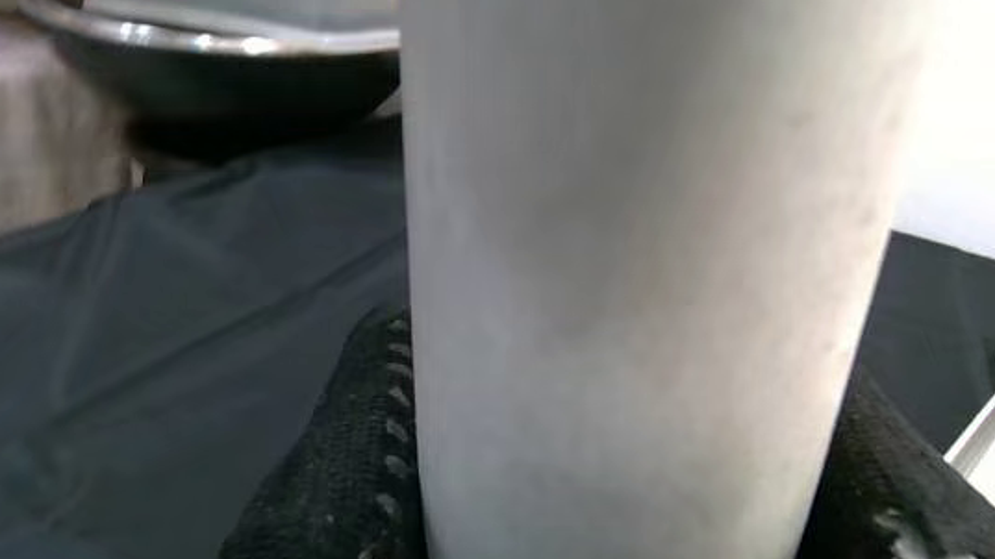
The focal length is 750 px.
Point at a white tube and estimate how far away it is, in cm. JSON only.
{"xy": [664, 34], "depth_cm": 4.7}
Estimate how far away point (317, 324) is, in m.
0.377
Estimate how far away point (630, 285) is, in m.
0.052
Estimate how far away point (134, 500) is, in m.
0.271
